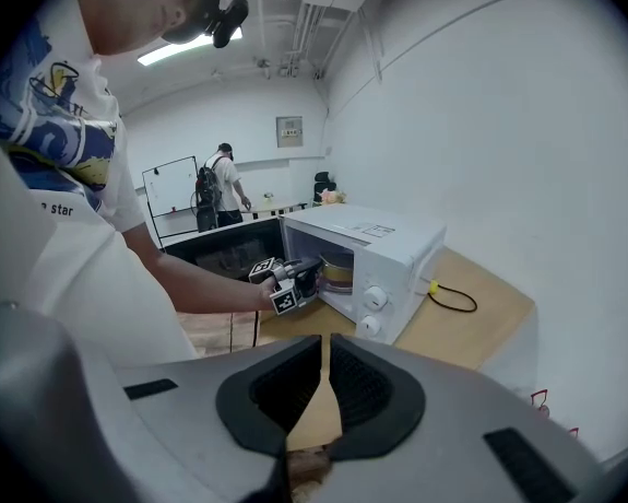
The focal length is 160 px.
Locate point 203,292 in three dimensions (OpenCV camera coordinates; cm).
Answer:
(-22.1, 8.1, 29.6)

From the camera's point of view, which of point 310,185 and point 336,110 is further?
point 310,185

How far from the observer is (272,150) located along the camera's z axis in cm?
259.1

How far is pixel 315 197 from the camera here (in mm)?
2994

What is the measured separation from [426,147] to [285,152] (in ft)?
7.992

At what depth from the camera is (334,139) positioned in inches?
92.89

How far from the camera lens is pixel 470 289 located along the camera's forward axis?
466mm

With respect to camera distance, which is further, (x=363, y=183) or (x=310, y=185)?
(x=310, y=185)

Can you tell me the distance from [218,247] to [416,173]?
4.083 ft

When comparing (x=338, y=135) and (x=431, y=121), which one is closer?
(x=431, y=121)

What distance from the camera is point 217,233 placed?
0.445 m

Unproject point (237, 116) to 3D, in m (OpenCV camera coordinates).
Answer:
(-1.321, -2.261, 2.225)

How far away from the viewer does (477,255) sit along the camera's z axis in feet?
2.031

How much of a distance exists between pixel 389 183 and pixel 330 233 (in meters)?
1.258

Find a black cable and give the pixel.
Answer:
(475, 305)

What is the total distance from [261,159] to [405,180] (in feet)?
8.037

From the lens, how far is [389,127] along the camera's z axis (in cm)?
112.4

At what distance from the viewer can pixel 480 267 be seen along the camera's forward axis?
58.6 centimetres

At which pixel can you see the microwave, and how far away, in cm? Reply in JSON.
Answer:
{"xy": [370, 253], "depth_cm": 25.9}
